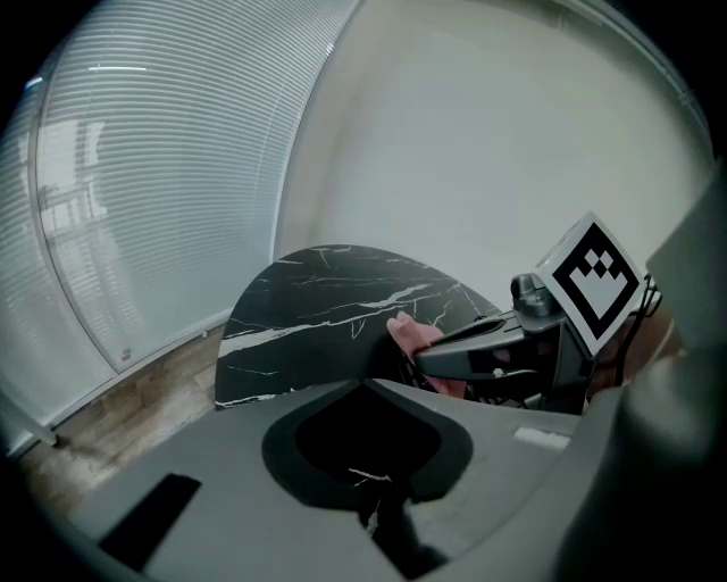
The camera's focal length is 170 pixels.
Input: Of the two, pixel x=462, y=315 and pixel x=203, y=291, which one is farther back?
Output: pixel x=203, y=291
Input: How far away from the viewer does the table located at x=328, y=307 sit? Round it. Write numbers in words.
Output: twenty-five centimetres
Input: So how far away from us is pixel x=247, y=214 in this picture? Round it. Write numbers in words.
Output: seventy-four centimetres
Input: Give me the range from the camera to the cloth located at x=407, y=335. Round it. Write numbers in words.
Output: seventeen centimetres
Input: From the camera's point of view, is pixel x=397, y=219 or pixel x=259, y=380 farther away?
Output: pixel x=397, y=219
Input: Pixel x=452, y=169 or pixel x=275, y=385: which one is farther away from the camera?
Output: pixel x=452, y=169
